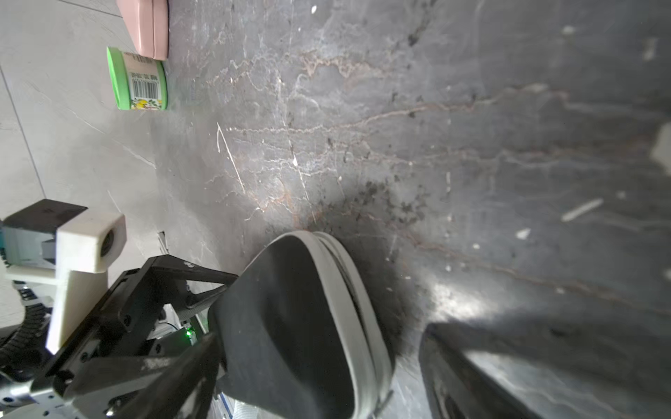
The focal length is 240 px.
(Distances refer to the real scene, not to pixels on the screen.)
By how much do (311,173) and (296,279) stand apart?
0.175ft

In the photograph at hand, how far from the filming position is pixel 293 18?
0.388 ft

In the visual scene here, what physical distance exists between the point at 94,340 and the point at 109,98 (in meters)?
0.49

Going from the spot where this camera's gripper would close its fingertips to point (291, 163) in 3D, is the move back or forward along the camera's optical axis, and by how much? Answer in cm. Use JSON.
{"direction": "forward", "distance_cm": 4.5}

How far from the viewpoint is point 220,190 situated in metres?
0.23

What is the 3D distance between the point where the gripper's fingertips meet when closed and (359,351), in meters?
0.01

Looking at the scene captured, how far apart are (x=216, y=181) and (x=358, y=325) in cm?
19.8

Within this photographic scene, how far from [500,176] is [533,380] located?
59mm

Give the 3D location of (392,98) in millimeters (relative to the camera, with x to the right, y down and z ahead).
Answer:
(26, -39, 88)

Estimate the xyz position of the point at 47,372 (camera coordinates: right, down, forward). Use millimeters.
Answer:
(-168, 92, 143)

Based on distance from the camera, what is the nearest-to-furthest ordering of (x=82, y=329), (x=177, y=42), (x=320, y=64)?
(x=320, y=64) → (x=82, y=329) → (x=177, y=42)

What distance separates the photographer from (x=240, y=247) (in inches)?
8.69

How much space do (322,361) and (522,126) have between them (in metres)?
0.10

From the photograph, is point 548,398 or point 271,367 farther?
point 271,367

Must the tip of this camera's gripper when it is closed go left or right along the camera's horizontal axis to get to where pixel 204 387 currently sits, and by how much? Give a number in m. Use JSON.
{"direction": "left", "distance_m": 0.043}

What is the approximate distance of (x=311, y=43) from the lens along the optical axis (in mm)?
113

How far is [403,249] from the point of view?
9.6cm

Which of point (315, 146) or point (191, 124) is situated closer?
point (315, 146)

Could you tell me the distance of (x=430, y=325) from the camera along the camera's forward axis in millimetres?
93

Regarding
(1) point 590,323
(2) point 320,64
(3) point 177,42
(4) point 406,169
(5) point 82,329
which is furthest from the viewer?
(3) point 177,42

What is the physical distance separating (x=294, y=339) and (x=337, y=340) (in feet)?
0.07

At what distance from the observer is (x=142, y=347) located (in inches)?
7.53

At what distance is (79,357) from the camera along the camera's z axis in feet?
0.50

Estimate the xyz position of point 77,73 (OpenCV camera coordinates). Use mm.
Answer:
(-440, -229, 420)

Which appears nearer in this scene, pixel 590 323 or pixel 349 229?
pixel 590 323

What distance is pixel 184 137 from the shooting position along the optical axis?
0.966 feet

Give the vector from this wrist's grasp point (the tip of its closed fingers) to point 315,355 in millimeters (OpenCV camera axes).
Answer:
(-4, 7, 5)
